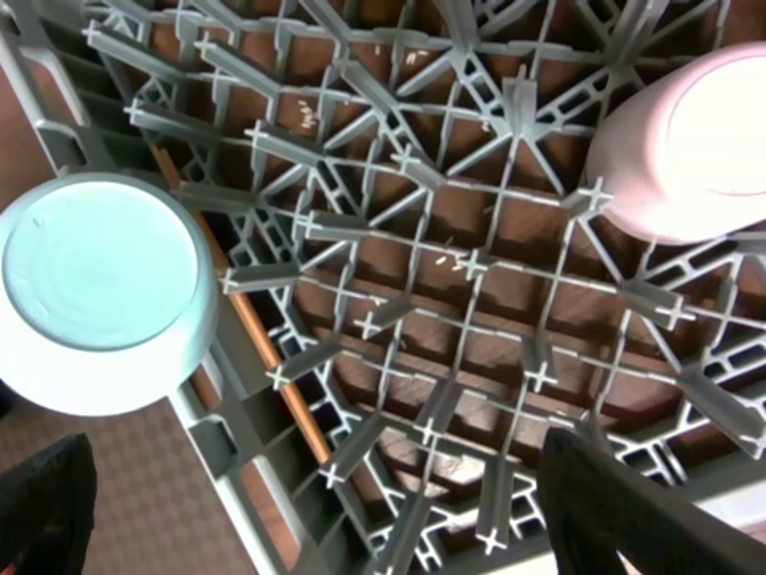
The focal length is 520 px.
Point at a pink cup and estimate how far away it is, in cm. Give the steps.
Position in the image: (722, 136)
Endpoints: (687, 63), (744, 228)
Size in the image = √((744 - 687)² + (228 - 63)²) = 175 px
Actual size ≈ 6.1 cm
Distance = focal length × actual size / size in the image = 520 × 6.1 / 175 = 18.1 cm
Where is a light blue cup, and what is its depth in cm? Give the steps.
Position in the image: (93, 296)
Endpoints: (21, 198), (167, 396)
Size in the image = √((167 - 21)² + (396 - 198)²) = 246 px
Actual size ≈ 11.3 cm
Distance = focal length × actual size / size in the image = 520 × 11.3 / 246 = 23.9 cm
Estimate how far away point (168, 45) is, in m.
0.360
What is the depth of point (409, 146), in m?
0.283
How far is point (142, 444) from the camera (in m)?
0.403
